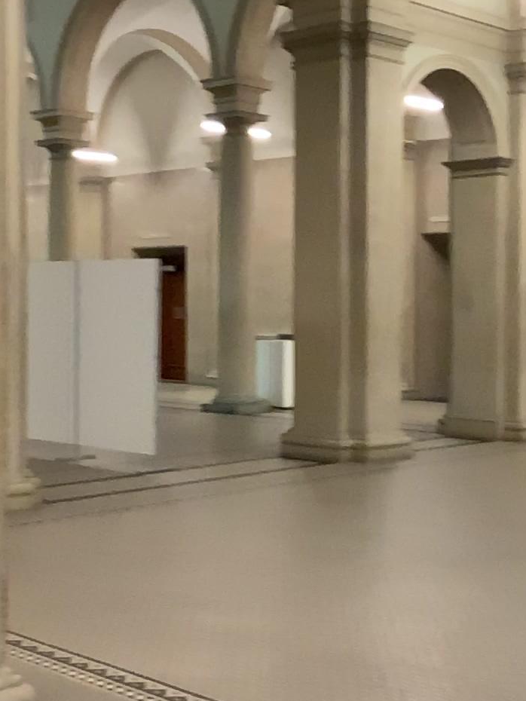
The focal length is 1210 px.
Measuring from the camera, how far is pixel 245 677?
472cm

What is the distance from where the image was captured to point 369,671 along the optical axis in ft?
15.8

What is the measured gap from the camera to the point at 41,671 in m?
4.73

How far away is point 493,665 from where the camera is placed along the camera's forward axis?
4.86m
